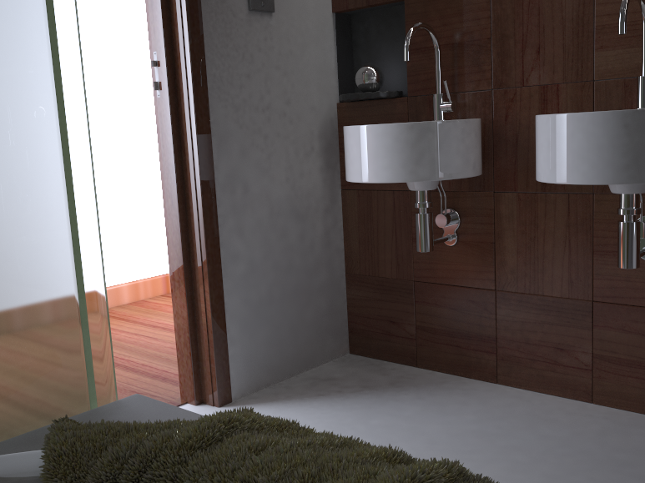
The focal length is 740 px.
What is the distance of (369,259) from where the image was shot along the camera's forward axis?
2.72 m

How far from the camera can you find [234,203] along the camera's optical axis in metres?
2.37

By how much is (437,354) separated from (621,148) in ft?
3.70

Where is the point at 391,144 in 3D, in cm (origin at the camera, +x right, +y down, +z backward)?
(19, -27, -208)

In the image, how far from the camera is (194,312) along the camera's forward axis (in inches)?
93.1

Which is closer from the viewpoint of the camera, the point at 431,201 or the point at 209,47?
the point at 209,47

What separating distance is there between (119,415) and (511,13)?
169cm

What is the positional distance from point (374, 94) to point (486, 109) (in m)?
0.39

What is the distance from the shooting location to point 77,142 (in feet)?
3.69

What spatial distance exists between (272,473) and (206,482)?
2.9 inches

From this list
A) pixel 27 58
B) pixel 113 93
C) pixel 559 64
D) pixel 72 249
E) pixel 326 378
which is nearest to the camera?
pixel 27 58

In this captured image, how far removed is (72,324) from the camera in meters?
1.14

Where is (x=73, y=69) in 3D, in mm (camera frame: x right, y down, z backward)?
(-375, -259, -1113)

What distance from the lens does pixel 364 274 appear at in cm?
275

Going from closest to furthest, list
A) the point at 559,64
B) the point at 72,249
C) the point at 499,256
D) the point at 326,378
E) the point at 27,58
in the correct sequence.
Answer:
the point at 27,58
the point at 72,249
the point at 559,64
the point at 499,256
the point at 326,378

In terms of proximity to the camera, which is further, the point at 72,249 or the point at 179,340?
the point at 179,340

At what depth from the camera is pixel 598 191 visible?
83.7 inches

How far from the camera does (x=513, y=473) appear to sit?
1.82 metres

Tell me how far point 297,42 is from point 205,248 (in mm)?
794

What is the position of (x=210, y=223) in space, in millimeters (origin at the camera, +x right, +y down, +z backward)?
(-347, -57, -2295)

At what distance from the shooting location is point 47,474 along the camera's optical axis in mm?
837

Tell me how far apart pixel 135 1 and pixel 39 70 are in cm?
303

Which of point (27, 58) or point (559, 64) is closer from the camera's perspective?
point (27, 58)
